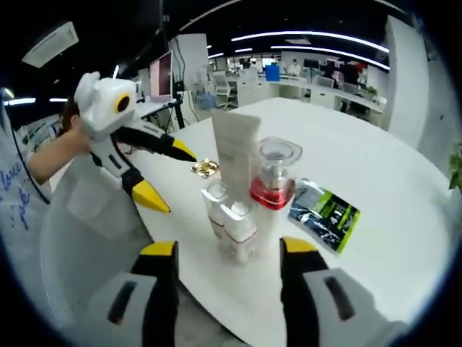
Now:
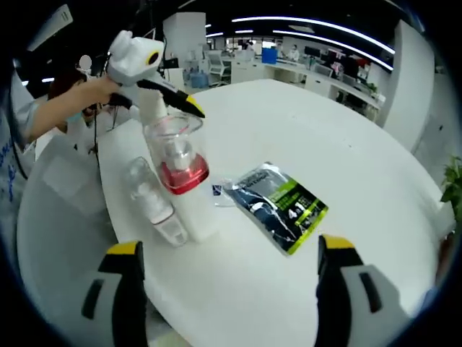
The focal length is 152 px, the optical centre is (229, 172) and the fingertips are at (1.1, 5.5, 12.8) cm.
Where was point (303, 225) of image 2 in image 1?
[344, 228]
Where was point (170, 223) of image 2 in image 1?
[251, 240]
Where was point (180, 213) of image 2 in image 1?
[262, 229]
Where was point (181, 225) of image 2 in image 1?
[256, 241]
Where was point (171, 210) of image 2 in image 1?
[256, 227]
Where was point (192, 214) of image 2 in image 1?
[274, 227]
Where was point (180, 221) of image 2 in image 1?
[257, 237]
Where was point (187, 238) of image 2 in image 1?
[254, 253]
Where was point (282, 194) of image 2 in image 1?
[323, 205]
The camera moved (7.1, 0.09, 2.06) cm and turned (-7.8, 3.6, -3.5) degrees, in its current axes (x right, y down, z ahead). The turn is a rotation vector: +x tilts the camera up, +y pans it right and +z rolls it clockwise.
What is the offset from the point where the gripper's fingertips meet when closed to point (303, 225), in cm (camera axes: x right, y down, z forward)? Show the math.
Same point in image 1: (344, 228)
Lens distortion: too large to triangulate
Depth by eye ≈ 20.4 cm
Right of the camera ≈ 11.3 cm
Down from the camera ≈ 8.3 cm
Offset = (right, down, depth) − fingertips = (11.3, 8.3, 20.4) − (1.1, 5.5, 12.8) = (10.2, 2.8, 7.6) cm
Would closing now pinch that exact spot? no
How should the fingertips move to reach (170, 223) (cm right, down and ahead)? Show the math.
Same point in image 1: (251, 240)
Lens distortion: too large to triangulate
Depth by eye ≈ 14.5 cm
Right of the camera ≈ -6.3 cm
Down from the camera ≈ 5.5 cm
Offset = (right, down, depth) − fingertips = (-6.3, 5.5, 14.5) − (1.1, 5.5, 12.8) = (-7.4, 0.0, 1.7) cm
Would closing now pinch that exact spot? no
